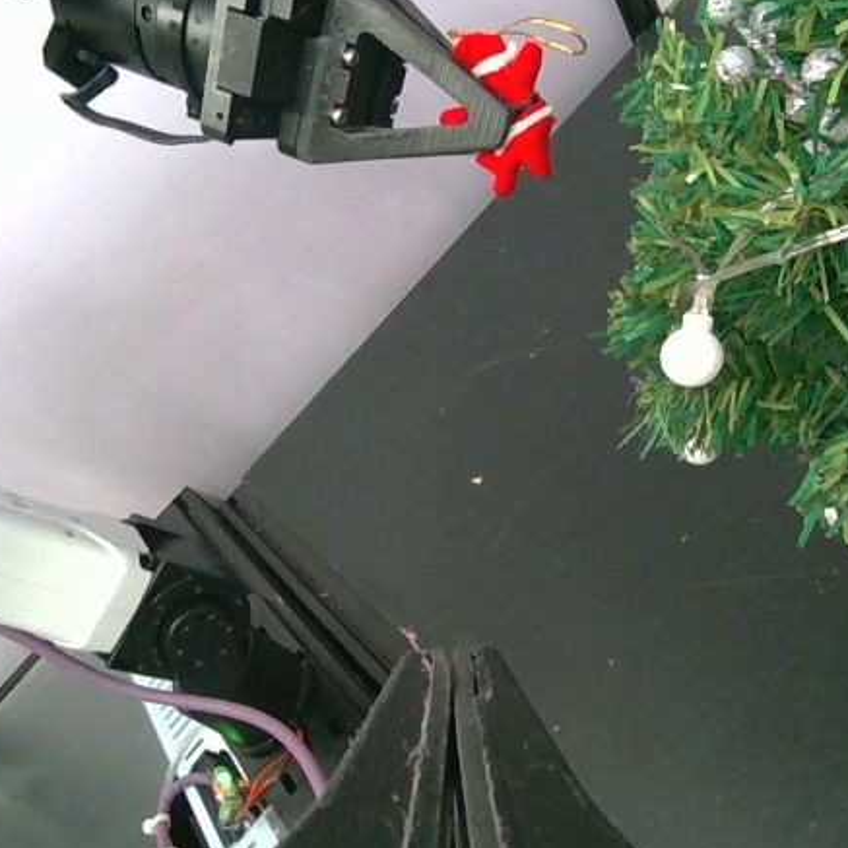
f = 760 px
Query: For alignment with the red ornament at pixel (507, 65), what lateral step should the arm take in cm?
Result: 2.1 cm to the right, approximately.
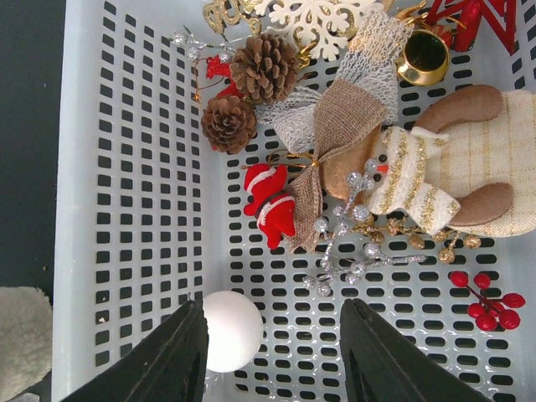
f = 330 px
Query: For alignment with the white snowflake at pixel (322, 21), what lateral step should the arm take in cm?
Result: 3.2 cm to the right, approximately.
